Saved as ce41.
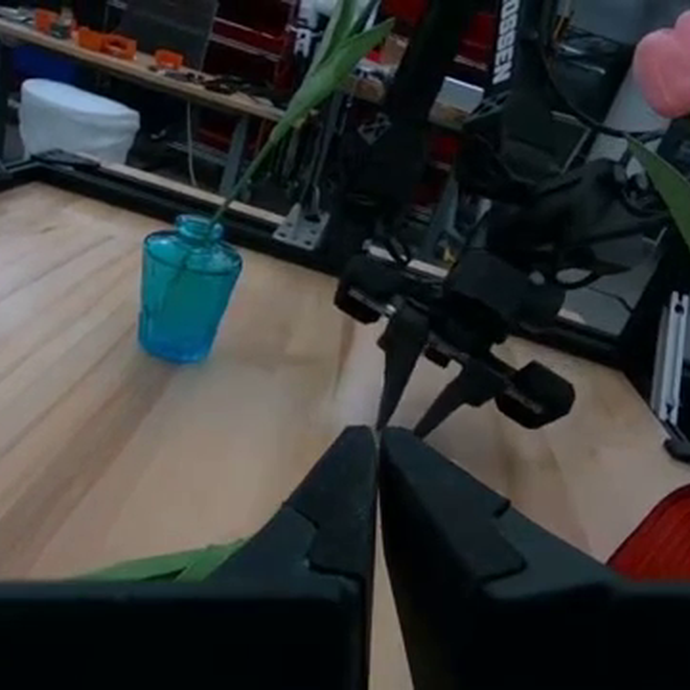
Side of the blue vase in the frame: left.
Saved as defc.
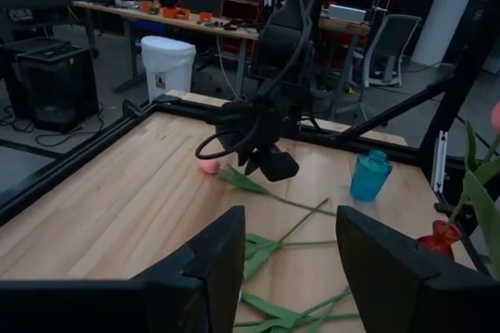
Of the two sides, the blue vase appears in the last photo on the right.
